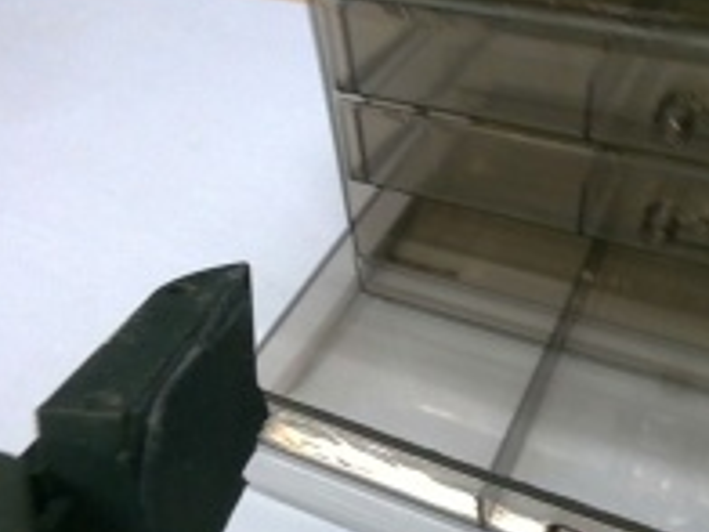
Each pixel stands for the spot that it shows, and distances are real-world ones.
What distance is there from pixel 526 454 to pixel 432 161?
0.090 meters

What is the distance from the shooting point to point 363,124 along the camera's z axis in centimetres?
24.1

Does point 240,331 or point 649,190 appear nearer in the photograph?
point 240,331

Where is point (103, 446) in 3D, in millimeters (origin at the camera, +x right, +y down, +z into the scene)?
(-21, 15, 68)

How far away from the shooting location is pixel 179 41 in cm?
44.0

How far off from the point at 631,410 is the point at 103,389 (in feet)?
0.603

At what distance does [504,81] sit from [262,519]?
0.442 feet

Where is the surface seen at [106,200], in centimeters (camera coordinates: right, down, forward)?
(-10.0, -2.7, 33.7)

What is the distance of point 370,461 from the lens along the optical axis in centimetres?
20.8

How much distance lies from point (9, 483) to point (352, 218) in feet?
0.677

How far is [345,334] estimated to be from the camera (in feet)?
0.854

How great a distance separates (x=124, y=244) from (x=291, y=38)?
17.2 centimetres

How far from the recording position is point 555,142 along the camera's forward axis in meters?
0.209

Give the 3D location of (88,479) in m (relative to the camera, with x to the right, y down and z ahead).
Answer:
(-0.022, 0.018, 0.069)

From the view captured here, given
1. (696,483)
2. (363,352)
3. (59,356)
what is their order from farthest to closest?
(59,356) → (363,352) → (696,483)

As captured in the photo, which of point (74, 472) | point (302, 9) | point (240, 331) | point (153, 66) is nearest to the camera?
point (74, 472)

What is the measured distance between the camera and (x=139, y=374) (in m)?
0.073

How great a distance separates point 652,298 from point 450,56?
0.350 feet

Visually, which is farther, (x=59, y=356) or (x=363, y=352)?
(x=59, y=356)

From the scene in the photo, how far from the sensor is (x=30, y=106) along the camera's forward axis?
0.406 meters

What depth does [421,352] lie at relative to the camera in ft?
0.818

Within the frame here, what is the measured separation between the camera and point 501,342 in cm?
24.8

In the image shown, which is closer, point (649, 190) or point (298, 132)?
point (649, 190)
